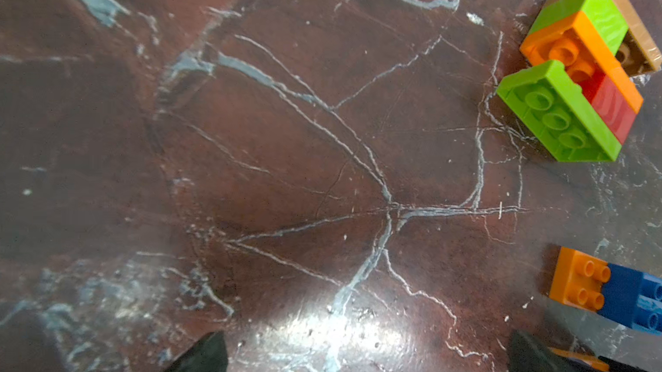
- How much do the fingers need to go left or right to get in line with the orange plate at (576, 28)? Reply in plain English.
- The lateral offset of the orange plate at (576, 28) from the gripper fingertips is 4.0 inches to the right.
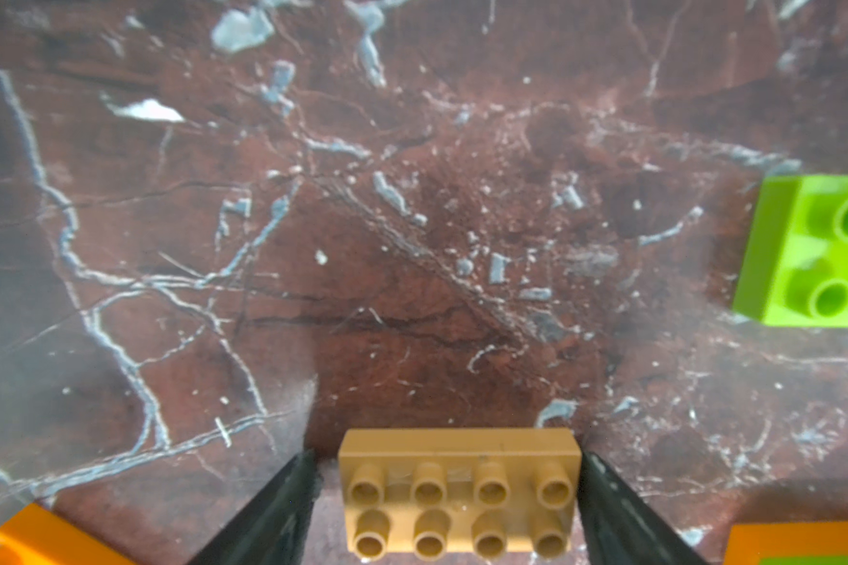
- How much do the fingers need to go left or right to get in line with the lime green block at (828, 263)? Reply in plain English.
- The lateral offset of the lime green block at (828, 263) from the gripper fingertips is 3.3 inches to the right.
